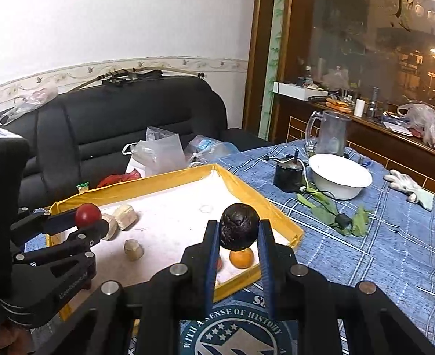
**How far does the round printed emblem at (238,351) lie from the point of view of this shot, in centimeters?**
Approximately 17.9 cm.

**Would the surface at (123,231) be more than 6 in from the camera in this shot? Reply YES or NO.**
YES.

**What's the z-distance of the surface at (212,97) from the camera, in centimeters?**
Approximately 124.6 cm.

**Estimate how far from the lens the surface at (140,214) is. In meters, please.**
Approximately 0.351 m.

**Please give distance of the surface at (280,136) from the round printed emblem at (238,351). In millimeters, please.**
Approximately 1198 mm.

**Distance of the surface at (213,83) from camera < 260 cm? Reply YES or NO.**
YES.

